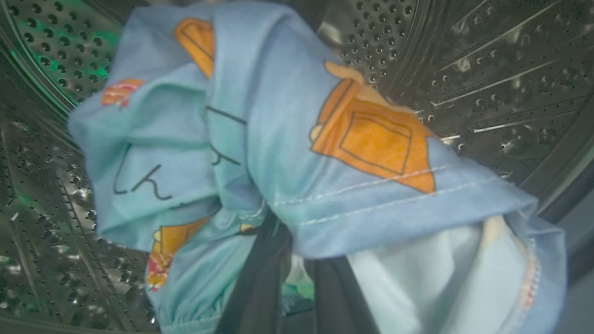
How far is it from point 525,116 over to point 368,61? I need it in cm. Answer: 20.0 cm
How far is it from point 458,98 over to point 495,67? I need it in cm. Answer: 4.5 cm
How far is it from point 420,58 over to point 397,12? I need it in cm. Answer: 6.7 cm
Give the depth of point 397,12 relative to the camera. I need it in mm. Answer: Roughly 335 mm.
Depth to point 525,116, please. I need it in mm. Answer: That's 223 mm.
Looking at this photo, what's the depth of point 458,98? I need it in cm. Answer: About 28.5 cm.
